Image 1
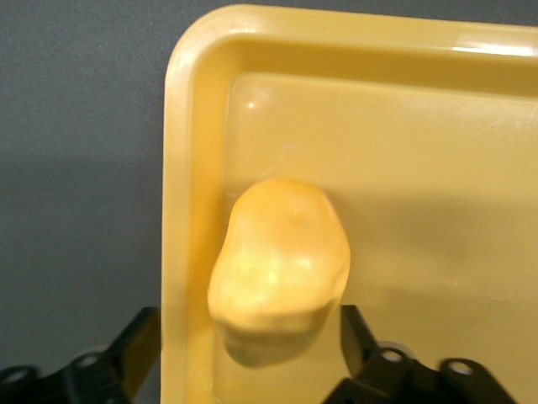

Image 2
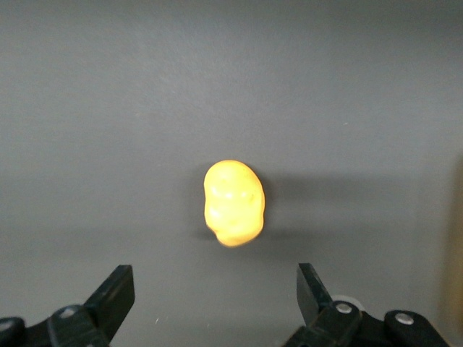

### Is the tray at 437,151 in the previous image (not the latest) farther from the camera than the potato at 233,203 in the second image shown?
no

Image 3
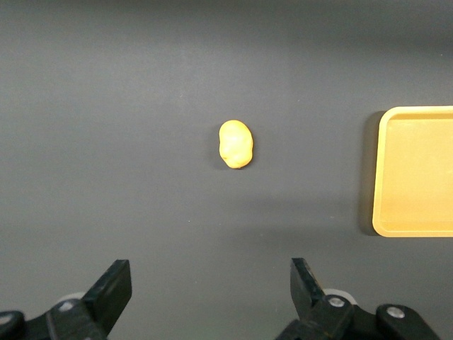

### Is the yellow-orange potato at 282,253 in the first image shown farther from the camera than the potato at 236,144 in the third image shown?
no

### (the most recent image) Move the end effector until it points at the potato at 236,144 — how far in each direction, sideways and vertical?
2.3 cm right; 8.5 cm up

